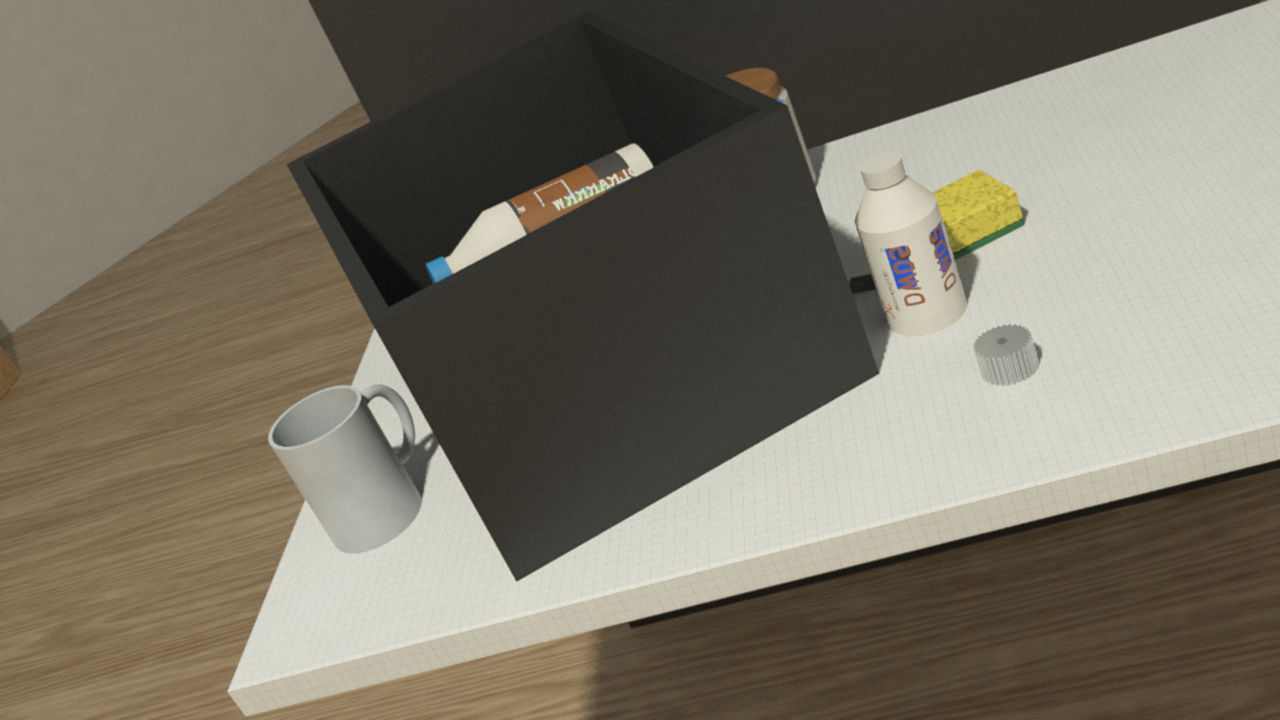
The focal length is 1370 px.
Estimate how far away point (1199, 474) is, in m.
0.83
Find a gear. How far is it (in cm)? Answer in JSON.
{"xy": [1006, 355], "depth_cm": 91.8}
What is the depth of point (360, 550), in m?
1.05
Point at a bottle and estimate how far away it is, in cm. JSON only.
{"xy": [907, 249], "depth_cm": 97.8}
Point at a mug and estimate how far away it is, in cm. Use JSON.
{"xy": [349, 465], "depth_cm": 101.8}
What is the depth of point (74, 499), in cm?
298.7
